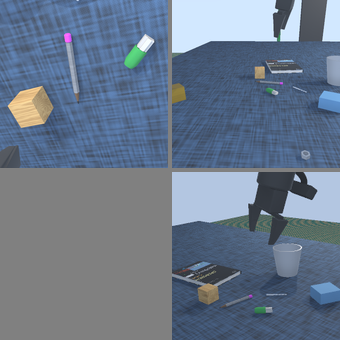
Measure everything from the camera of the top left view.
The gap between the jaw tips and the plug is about 0.159 metres.
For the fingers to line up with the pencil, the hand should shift 0.025 metres left.
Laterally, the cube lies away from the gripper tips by 0.076 metres left.
